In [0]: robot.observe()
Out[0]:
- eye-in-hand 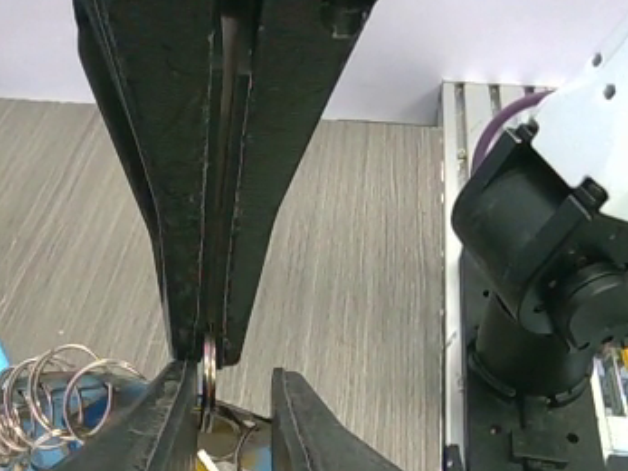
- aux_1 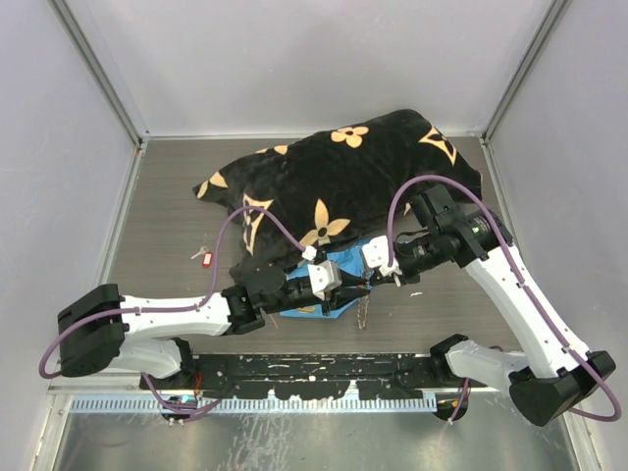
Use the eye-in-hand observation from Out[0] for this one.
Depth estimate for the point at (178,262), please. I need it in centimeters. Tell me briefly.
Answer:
Roughly 12.9cm from the viewpoint.
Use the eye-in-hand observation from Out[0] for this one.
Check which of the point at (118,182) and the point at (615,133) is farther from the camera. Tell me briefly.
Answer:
Farther: the point at (118,182)
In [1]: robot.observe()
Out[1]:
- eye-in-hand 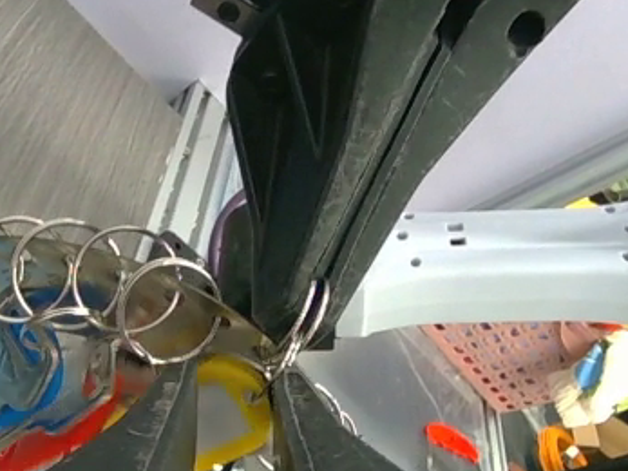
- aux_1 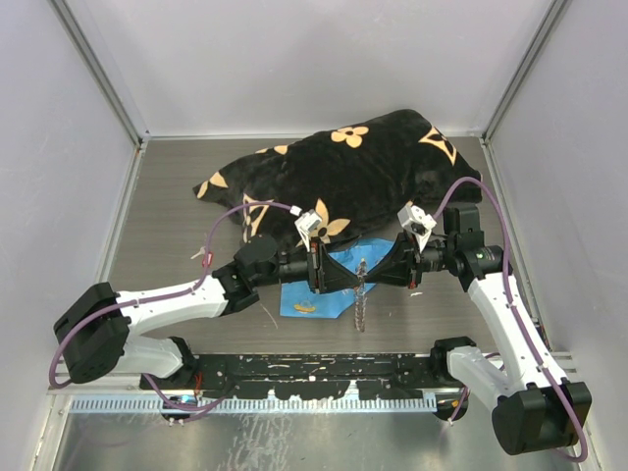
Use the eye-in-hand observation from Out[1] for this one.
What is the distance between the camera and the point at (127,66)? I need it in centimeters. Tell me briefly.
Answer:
60.3cm, roughly.
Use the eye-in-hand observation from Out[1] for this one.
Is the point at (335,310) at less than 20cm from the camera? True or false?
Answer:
True.
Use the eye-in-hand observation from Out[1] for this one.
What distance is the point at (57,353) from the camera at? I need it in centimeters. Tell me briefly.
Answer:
Around 15.8cm.
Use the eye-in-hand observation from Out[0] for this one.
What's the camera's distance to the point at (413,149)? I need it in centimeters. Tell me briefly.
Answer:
Around 59.4cm.
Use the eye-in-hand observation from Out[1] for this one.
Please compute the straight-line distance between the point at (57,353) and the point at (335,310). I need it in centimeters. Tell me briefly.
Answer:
About 6.5cm.
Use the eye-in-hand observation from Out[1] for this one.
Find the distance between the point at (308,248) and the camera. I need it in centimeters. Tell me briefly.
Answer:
Approximately 14.7cm.
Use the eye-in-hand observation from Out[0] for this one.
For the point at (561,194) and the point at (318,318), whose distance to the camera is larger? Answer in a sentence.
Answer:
That would be the point at (318,318).
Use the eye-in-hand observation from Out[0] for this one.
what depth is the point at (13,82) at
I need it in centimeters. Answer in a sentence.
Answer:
The camera is 65.6cm from the point at (13,82).
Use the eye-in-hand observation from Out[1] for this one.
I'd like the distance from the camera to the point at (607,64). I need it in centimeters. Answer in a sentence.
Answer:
Its depth is about 66.7cm.
